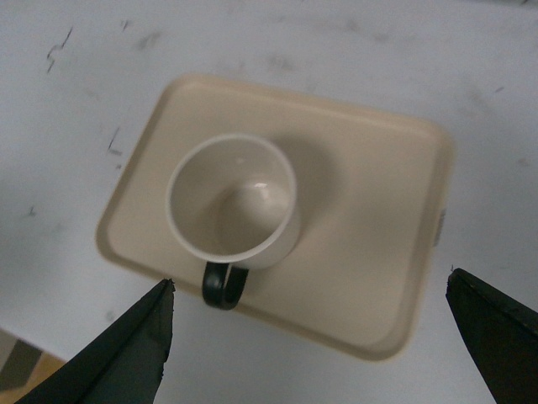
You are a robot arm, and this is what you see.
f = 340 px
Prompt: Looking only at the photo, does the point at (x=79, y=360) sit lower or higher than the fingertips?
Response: lower

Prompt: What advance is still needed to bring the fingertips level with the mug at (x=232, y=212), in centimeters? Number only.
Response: 19.5

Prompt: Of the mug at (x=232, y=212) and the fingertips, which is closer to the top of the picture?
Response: the mug at (x=232, y=212)

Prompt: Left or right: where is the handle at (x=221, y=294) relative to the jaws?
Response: left

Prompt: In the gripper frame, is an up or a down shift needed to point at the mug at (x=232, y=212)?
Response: down

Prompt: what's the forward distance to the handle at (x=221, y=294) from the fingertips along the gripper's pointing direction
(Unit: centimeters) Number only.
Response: 9.5

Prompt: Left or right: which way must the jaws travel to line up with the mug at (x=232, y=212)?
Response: left

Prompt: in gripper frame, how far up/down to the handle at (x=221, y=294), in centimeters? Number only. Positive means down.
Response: 10.0

